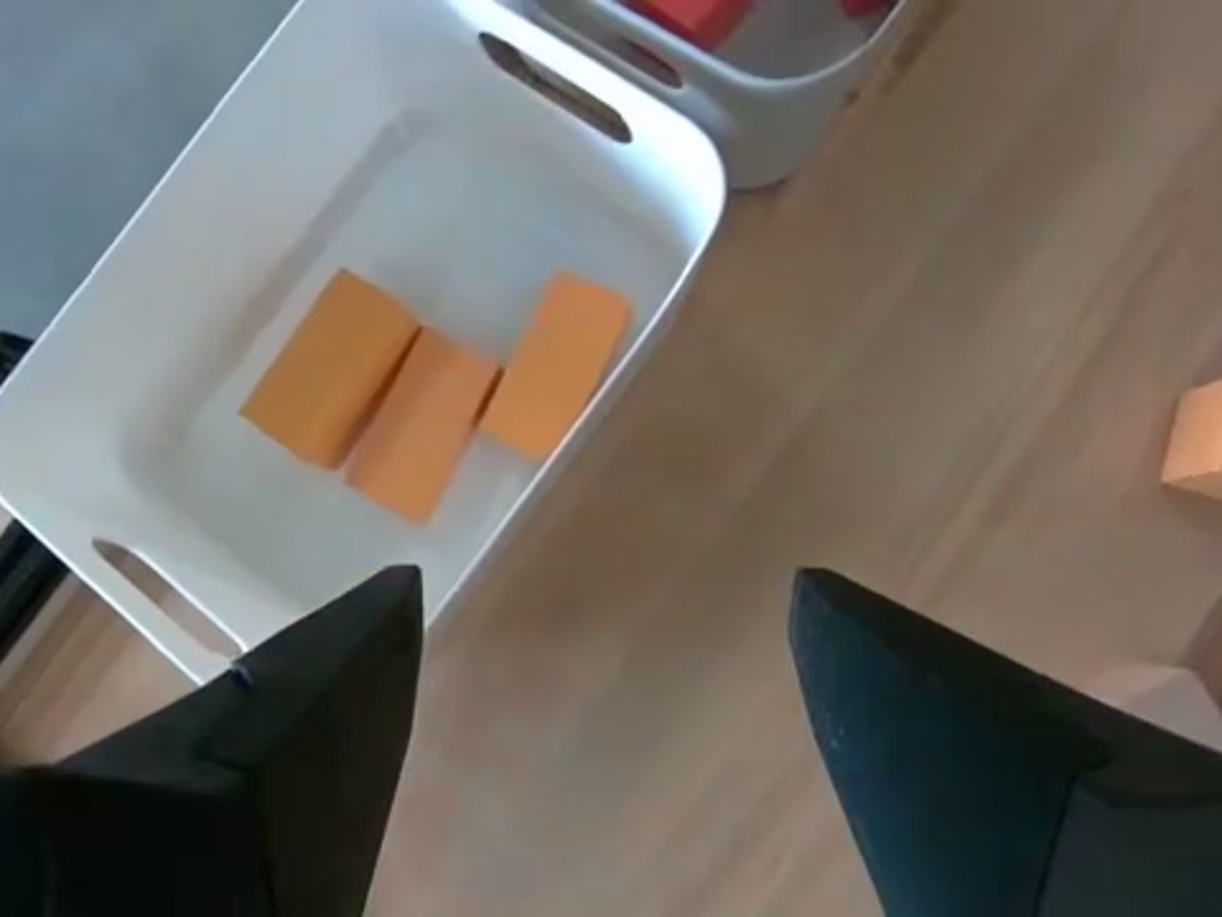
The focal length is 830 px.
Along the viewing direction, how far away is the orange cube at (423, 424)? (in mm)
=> 280
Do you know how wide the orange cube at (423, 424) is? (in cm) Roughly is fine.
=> 3
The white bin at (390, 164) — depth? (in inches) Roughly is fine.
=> 12
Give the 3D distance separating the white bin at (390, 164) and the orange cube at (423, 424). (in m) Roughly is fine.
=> 0.10
